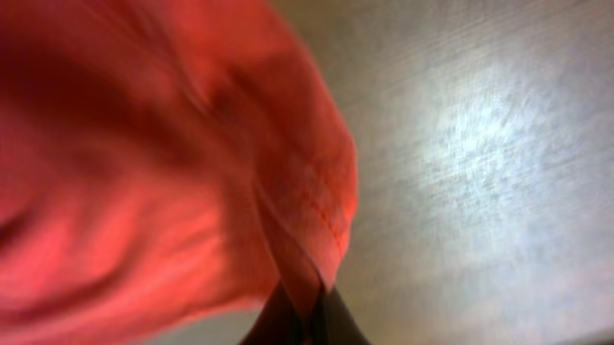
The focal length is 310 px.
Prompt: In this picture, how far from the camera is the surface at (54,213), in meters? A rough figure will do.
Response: About 0.13 meters from the camera.

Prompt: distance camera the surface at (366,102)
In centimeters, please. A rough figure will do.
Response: It's roughly 12 centimeters from the lens.

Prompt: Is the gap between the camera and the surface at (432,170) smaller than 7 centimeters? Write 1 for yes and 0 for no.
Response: 0

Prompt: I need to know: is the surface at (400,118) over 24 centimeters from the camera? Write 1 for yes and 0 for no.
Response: 0

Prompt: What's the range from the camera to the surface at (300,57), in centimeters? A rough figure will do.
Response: The depth is 11 centimeters.

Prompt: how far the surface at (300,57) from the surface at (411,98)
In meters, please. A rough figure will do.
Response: Just about 0.05 meters.

